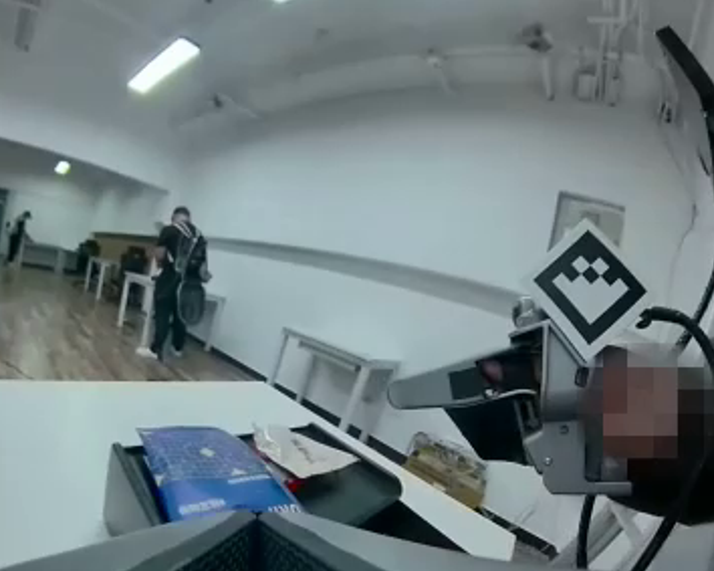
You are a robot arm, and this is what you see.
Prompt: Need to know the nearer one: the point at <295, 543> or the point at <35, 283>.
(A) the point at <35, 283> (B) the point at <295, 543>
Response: B

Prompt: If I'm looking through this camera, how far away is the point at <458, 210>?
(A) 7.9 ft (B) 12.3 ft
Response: A

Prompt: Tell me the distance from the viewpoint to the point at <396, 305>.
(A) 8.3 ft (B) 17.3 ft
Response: A

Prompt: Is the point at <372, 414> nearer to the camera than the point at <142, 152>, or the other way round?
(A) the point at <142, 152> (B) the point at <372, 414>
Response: B

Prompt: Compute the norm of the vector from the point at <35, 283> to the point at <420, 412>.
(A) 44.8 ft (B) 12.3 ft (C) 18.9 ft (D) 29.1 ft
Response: C

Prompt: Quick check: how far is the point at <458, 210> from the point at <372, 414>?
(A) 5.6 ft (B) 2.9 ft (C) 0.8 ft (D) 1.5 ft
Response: A

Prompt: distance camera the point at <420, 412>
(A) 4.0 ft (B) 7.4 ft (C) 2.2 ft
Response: B

